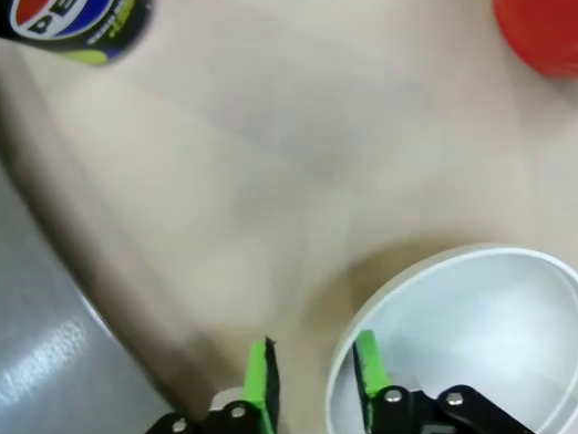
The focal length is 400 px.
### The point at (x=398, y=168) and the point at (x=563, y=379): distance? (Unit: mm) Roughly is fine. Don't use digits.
One hundred twenty-one millimetres.

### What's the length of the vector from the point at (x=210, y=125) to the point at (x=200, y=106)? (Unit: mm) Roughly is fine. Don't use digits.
Nine millimetres.

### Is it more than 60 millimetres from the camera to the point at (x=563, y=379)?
Yes.

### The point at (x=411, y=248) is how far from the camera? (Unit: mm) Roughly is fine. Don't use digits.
One hundred sixty-seven millimetres.

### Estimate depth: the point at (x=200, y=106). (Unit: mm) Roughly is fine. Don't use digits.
One hundred sixty-one millimetres.

